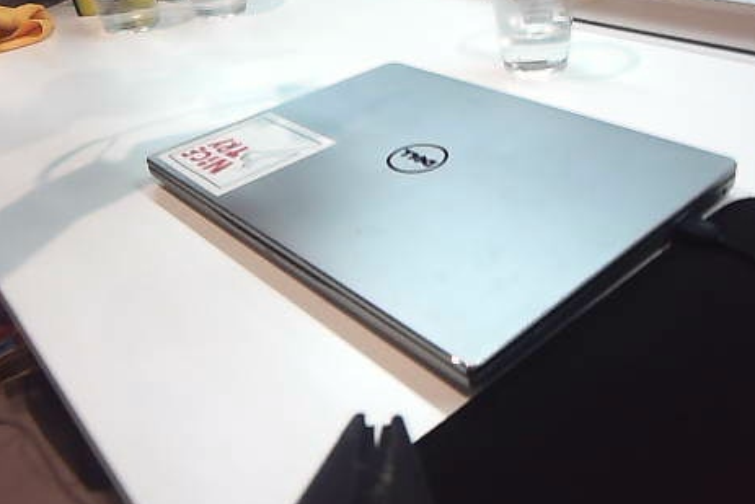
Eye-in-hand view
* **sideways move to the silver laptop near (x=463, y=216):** Right by 1.1 cm.
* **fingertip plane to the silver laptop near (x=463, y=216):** 27.0 cm.
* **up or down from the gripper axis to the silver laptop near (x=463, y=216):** Down.
